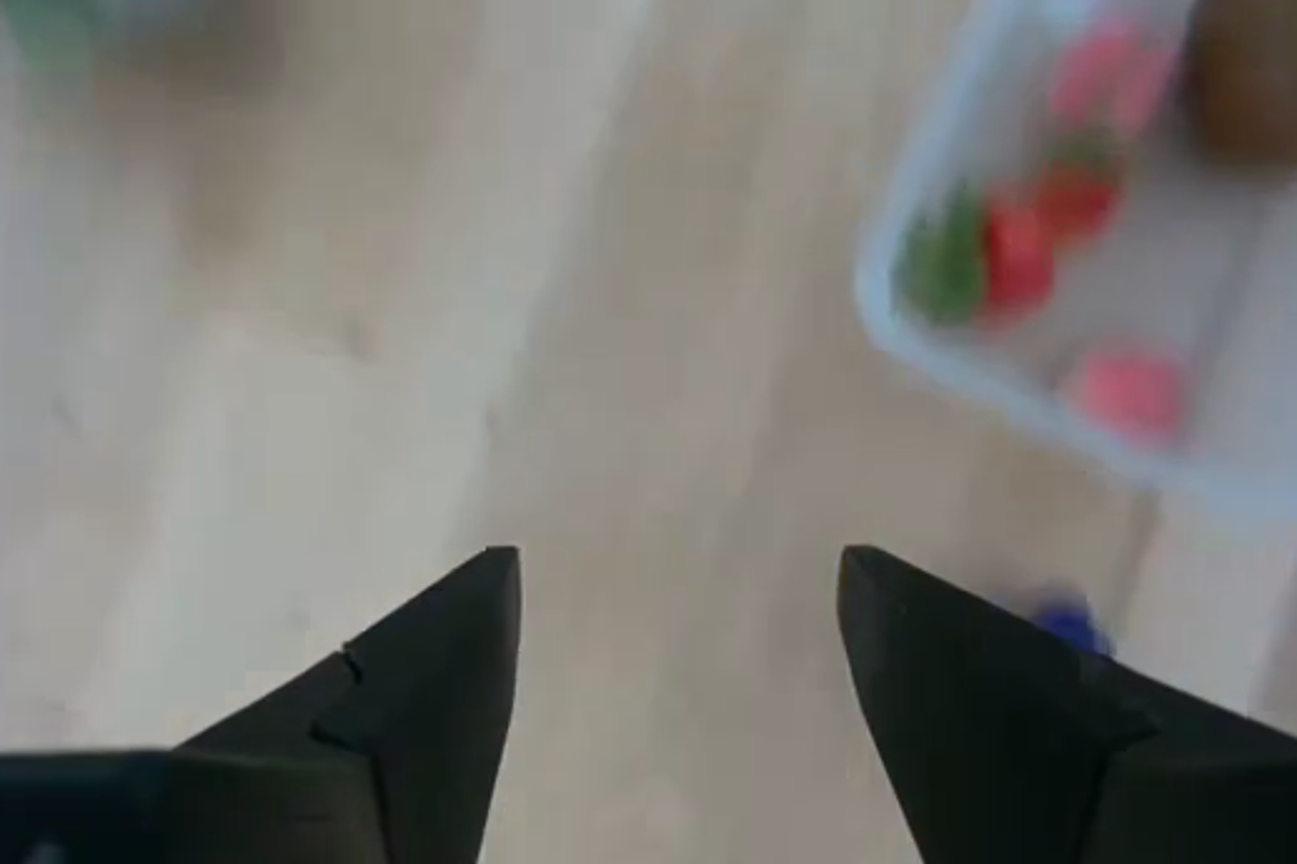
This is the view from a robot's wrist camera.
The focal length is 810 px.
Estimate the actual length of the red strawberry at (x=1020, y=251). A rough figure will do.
3 cm

